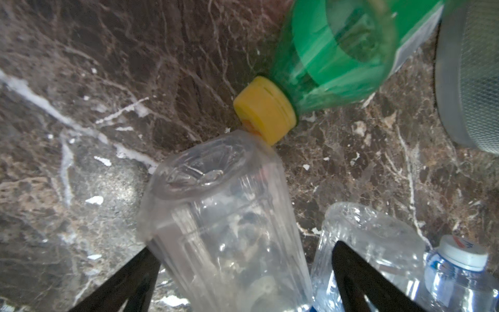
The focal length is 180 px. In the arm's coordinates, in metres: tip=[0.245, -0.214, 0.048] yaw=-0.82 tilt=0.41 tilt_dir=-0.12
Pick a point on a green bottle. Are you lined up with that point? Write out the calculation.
Green bottle: at (349, 41)
Going straight down, the gripper lands at: (226, 213)
Gap right in the image ≈ 0.042 m
Gap up in the image ≈ 0.095 m
Image right, in the arm's axes = (cos(yaw), sin(yaw)) = (cos(-0.82), sin(-0.82)) = (0.682, -0.731)
Image up, in the arm's axes = (-sin(yaw), cos(yaw)) = (0.731, 0.682)
Move = gap right · image right + gap up · image up = 0.042 · (0.682, -0.731) + 0.095 · (0.731, 0.682) = (0.098, 0.034) m
Goal = tip + move = (0.245, -0.214) + (0.098, 0.034) = (0.343, -0.180) m
Length of the move = √(0.098² + 0.034²) = 0.104 m
Lined up (within 0.02 m)? 0.104 ≥ 0.02, so no
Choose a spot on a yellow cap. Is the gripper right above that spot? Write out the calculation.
Yellow cap: at (262, 105)
Going straight down, the gripper lands at: (226, 213)
Gap right in the image ≈ 0.008 m
Gap up in the image ≈ 0.070 m
Image right, in the arm's axes = (cos(yaw), sin(yaw)) = (cos(-0.82), sin(-0.82)) = (0.682, -0.731)
Image up, in the arm's axes = (-sin(yaw), cos(yaw)) = (0.731, 0.682)
Move = gap right · image right + gap up · image up = 0.008 · (0.682, -0.731) + 0.070 · (0.731, 0.682) = (0.057, 0.042) m
Goal = tip + move = (0.245, -0.214) + (0.057, 0.042) = (0.302, -0.172) m
Length of the move = √(0.057² + 0.042²) = 0.071 m
Lined up (within 0.02 m)? 0.071 ≥ 0.02, so no
